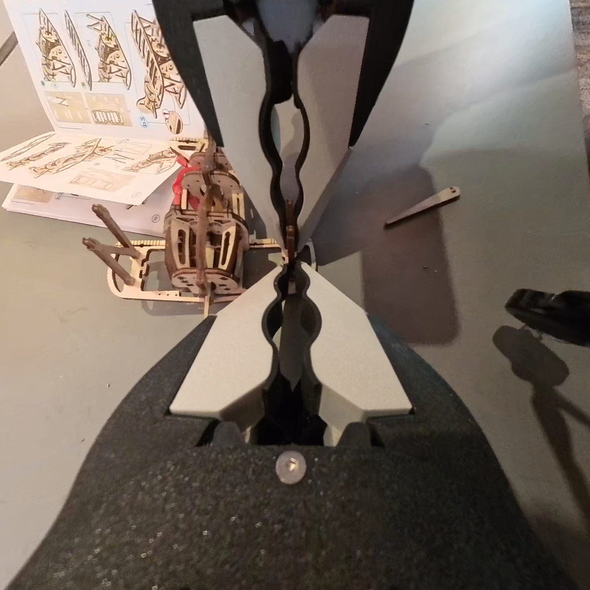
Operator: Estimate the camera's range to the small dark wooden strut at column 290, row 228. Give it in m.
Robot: 0.140 m
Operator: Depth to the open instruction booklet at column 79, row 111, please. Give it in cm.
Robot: 22.2 cm
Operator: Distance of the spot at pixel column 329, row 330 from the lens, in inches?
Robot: 3.5 in
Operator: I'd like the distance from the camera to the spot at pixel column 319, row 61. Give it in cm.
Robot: 9.5 cm
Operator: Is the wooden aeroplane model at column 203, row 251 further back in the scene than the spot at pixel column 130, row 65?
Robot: no
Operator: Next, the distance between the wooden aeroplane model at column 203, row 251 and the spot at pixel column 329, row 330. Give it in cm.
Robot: 7.8 cm
